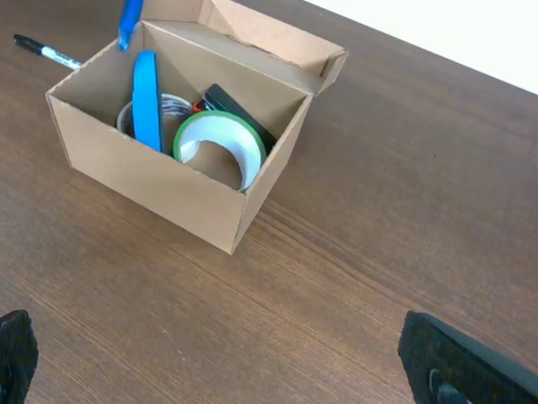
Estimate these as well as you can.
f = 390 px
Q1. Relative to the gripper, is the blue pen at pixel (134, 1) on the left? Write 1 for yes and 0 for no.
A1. 1

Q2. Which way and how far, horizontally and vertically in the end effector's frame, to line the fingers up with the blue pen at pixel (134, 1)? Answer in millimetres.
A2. 74 mm left, then 81 mm up

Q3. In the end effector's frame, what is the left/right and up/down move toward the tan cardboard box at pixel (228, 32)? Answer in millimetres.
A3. 6 mm right, then 50 mm up

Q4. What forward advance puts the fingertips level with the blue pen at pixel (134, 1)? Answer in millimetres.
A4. 277 mm

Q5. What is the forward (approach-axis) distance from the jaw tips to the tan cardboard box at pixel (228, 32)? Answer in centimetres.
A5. 44.5 cm

